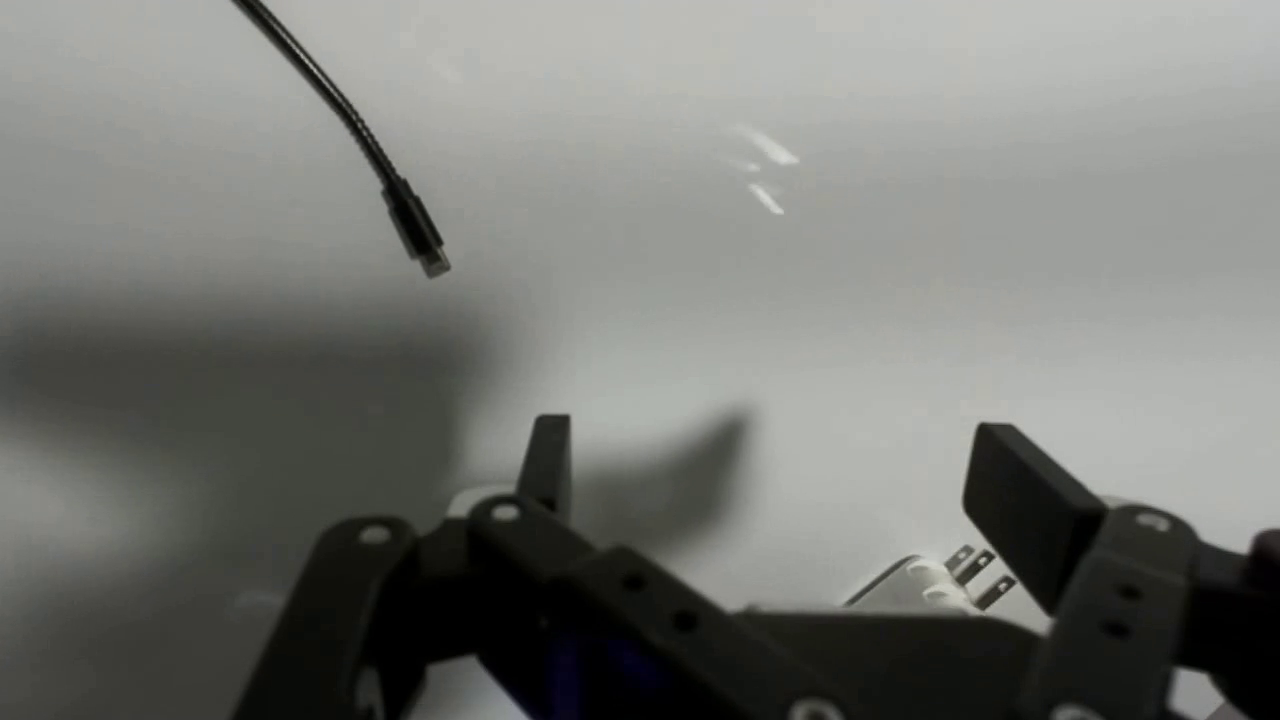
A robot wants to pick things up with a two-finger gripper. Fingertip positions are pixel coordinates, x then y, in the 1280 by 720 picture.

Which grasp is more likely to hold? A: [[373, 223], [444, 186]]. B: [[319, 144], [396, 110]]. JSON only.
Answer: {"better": "A", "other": "misses"}

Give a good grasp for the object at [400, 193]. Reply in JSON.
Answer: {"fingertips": [[365, 237], [467, 192]]}

